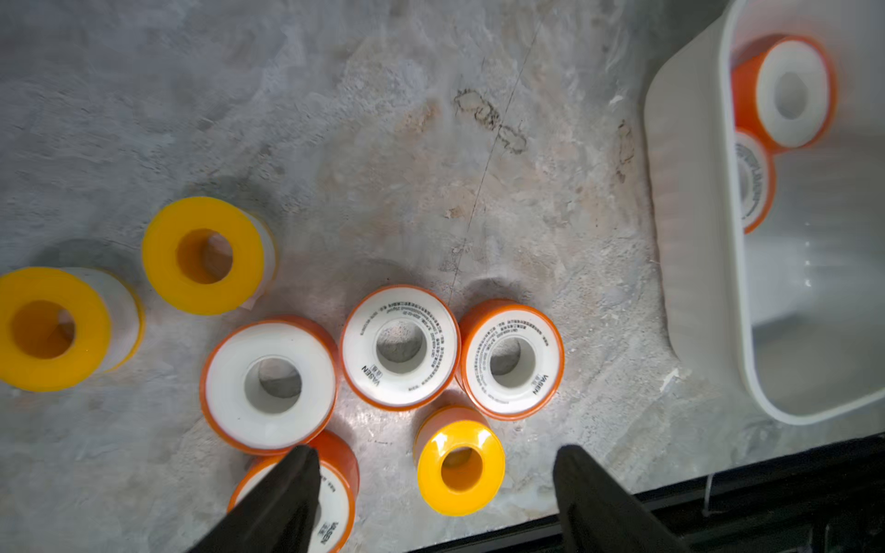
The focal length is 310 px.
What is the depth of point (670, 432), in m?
0.252
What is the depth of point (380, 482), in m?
0.222
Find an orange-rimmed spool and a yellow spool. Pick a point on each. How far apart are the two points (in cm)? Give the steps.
Orange-rimmed spool: pixel (511, 394), depth: about 20.7 cm
Yellow spool: pixel (477, 455), depth: about 21.3 cm
Offset in the image plane: about 4.7 cm
Depth offset = 21.3 - 20.7 = 0.6 cm
Distance = sqrt(offset in the image plane^2 + depth offset^2) = sqrt(4.7^2 + 0.6^2) = 4.7 cm
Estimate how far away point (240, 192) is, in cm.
19.8
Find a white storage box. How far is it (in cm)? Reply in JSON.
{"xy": [775, 296], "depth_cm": 25.5}
